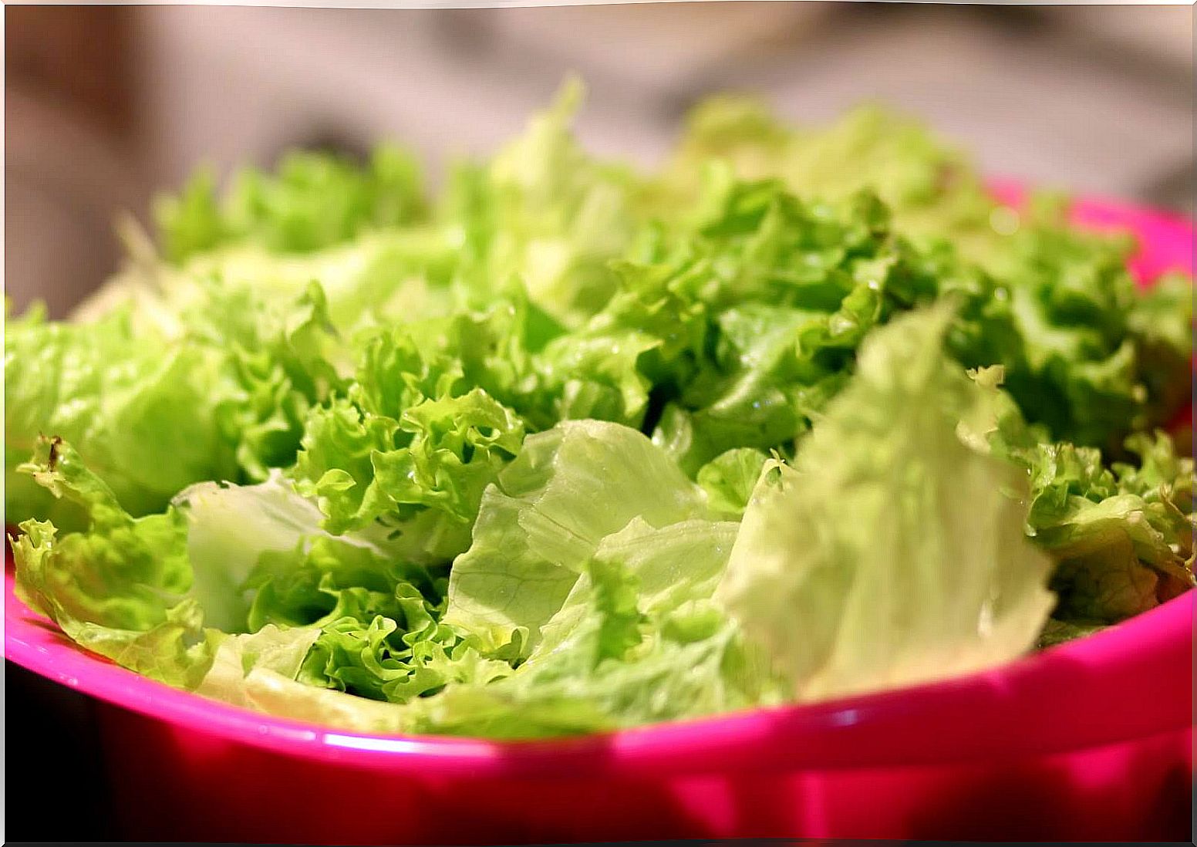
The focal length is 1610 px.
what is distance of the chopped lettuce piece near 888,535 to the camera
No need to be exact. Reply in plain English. 0.26m.
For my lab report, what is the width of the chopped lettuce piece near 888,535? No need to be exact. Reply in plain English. Best guess: 0.06m.
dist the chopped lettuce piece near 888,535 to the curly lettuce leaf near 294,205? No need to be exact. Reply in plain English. Straight line: 0.32m.
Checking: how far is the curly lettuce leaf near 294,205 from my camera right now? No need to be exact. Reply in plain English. I'd say 0.53m.
